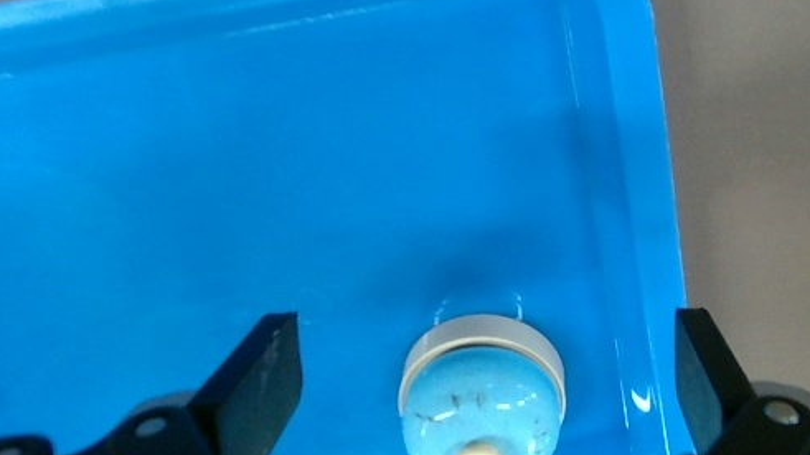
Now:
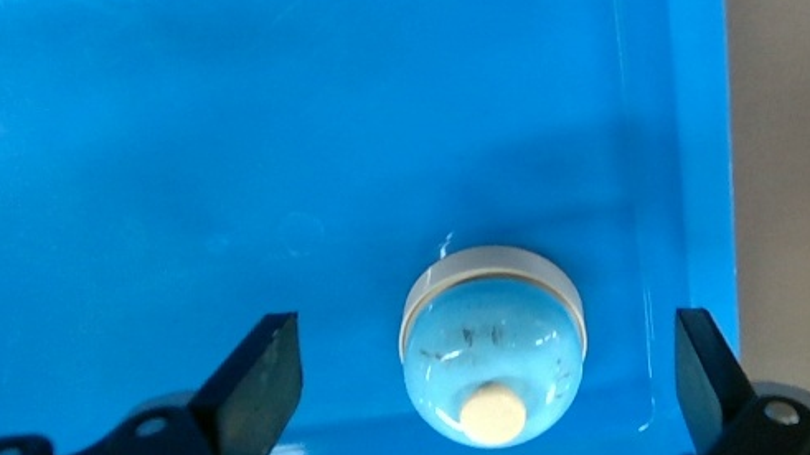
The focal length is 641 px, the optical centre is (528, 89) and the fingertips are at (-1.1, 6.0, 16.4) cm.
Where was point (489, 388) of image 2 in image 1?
[474, 446]
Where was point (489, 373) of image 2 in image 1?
[475, 433]
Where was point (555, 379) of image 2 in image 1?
[534, 438]
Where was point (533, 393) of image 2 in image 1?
[514, 450]
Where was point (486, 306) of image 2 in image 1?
[471, 373]
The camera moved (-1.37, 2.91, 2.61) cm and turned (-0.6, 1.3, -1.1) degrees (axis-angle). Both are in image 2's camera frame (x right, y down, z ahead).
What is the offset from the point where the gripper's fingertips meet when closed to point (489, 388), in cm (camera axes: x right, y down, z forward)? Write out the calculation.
Match in image 1: (474, 446)
Lens distortion: small
With the camera's turn undone = (474, 446) rotated by (0.6, -1.3, 1.1) degrees = (453, 437)
Shift in y = 437 − 388 = 49 px
Pixels from centre = 437 − 89 = 348 px
Depth = (focal length × move down − pixels from centre × move ahead) / shift = (641 × 2.91 − 348 × 2.61) / 49 = (1865.31 − 908.28) / 49 = 957.03 / 49 = 19.5 cm
Right of the camera = (x − centre x) × depth / focal length = (489 − 528) × 19.5 / 641 = -1.2 cm
Down from the camera = (y − centre y) × depth / focal length = (388 − 89) × 19.5 / 641 = 9.1 cm
From the fingertips = (right, down, depth) − fingertips = (-1.2, 9.1, 19.5) − (-1.1, 6.0, 16.4) = (-0.1, 3.1, 3.1) cm
Between the fingers? no
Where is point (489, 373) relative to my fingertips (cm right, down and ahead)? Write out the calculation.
Match in image 1: (475, 433)
Lens distortion: small
With the camera's turn undone = (475, 433) rotated by (0.6, -1.3, 1.1) degrees = (454, 424)
Shift in y = 424 − 373 = 51 px
Pixels from centre = 424 − 89 = 335 px
Depth = (focal length × move down − pixels from centre × move ahead) / shift = (641 × 2.91 − 335 × 2.61) / 51 = (1865.31 − 874.35) / 51 = 990.96 / 51 = 19.4 cm
Right of the camera = (x − centre x) × depth / focal length = (489 − 528) × 19.4 / 641 = -1.2 cm
Down from the camera = (y − centre y) × depth / focal length = (373 − 89) × 19.4 / 641 = 8.6 cm
From the fingertips = (right, down, depth) − fingertips = (-1.2, 8.6, 19.4) − (-1.1, 6.0, 16.4) = (-0.1, 2.6, 3.0) cm
Between the fingers? no
